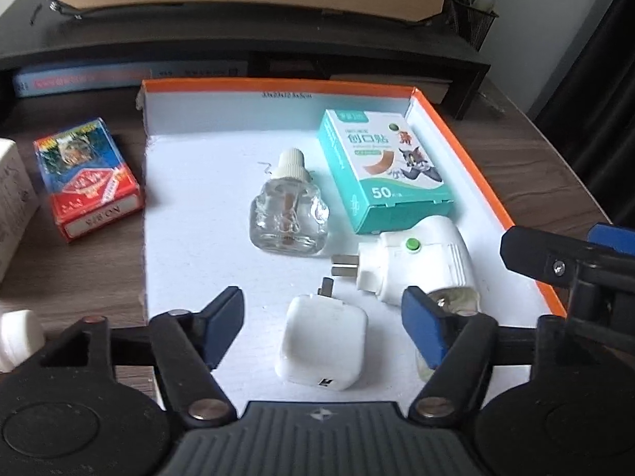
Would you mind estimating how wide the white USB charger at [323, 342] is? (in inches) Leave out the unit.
1.5
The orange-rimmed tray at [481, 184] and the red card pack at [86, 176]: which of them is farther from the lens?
orange-rimmed tray
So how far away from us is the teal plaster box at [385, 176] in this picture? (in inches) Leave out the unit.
10.1
